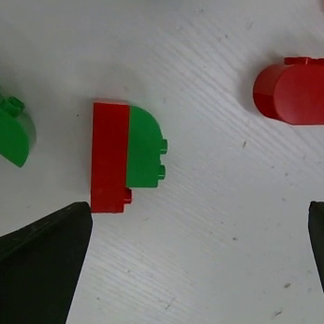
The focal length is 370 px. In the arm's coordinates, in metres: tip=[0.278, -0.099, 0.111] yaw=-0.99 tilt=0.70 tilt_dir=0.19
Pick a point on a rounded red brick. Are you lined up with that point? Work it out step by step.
Rounded red brick: pixel (304, 92)
Going straight down, the gripper lands at: (163, 168)
Error right in the image: about 0.091 m
Error up in the image: about 0.043 m
Image right, in the arm's axes = (cos(yaw), sin(yaw)) = (cos(-0.99), sin(-0.99)) = (0.549, -0.836)
Image up, in the arm's axes = (-sin(yaw), cos(yaw)) = (0.836, 0.549)
Move = error right * image right + error up * image up = 0.091 * (0.549, -0.836) + 0.043 * (0.836, 0.549) = (0.086, -0.052) m
New position = tip + move = (0.278, -0.099) + (0.086, -0.052) = (0.364, -0.151) m
Distance to move = sqrt(0.086^2 + (-0.052)^2) = 0.100 m
Lined up (within 0.02 m)? 0.100 >= 0.02, so no
